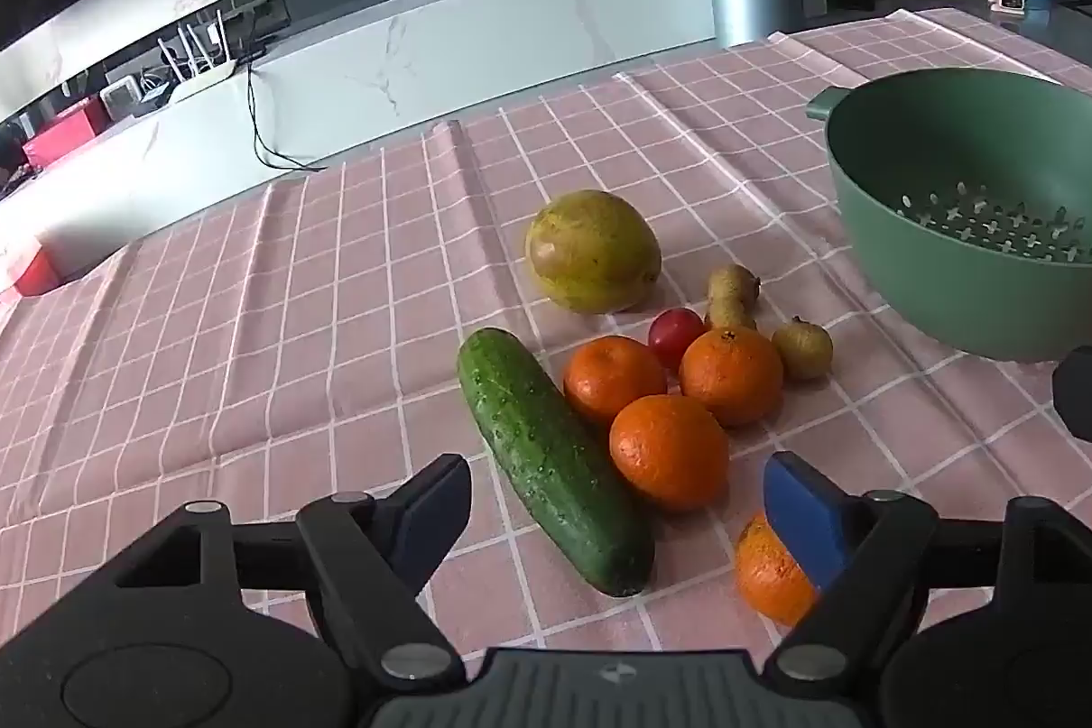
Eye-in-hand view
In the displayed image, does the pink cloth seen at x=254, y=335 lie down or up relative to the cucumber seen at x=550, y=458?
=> up
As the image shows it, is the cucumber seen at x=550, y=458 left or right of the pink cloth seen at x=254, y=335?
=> right
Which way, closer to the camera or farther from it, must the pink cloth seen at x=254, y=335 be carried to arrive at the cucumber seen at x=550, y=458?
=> closer
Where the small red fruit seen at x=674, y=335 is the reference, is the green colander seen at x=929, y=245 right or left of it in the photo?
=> right
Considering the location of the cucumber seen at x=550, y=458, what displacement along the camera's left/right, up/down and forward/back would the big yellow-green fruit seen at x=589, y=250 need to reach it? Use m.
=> 0.012 m to the left / 0.082 m down / 0.072 m back
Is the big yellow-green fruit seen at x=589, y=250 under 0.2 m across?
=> yes
